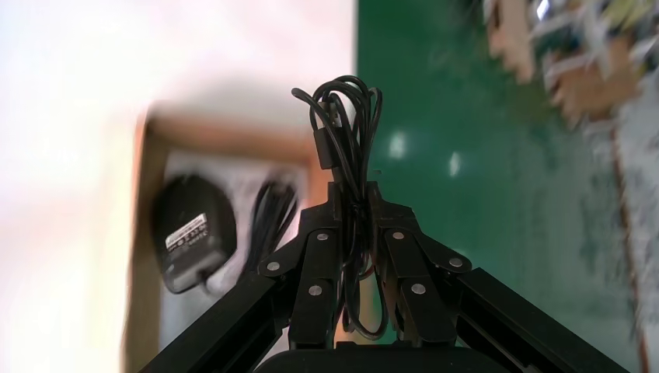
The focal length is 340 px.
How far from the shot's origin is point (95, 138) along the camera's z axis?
0.26 meters

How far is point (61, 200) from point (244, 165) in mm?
148

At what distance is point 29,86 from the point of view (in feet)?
0.77

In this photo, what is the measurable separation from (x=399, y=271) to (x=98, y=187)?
0.850 feet

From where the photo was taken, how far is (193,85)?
31.6 cm

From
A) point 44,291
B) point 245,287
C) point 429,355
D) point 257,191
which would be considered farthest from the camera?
point 257,191

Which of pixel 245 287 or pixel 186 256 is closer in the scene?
pixel 245 287

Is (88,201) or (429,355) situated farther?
(88,201)

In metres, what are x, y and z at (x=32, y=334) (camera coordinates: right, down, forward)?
(-0.204, 0.098, 0.229)

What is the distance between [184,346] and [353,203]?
0.09m

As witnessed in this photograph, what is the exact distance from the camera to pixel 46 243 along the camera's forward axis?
0.24 m

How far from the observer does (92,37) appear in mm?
260

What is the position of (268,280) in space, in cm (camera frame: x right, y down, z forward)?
(-1.8, 2.5, 9.5)

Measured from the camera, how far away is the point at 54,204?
0.786 ft

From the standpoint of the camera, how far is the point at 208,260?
26.1cm

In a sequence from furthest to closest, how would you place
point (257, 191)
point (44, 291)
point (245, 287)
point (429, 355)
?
point (257, 191), point (44, 291), point (245, 287), point (429, 355)

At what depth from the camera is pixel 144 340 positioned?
27.0 centimetres

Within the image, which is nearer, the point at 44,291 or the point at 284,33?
the point at 44,291

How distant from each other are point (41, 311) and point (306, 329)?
255mm

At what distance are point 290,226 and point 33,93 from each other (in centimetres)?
22.7

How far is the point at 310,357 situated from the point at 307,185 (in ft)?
1.01

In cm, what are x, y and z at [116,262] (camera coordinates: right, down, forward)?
(-17.0, 5.7, 26.6)

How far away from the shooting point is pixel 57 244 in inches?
9.47
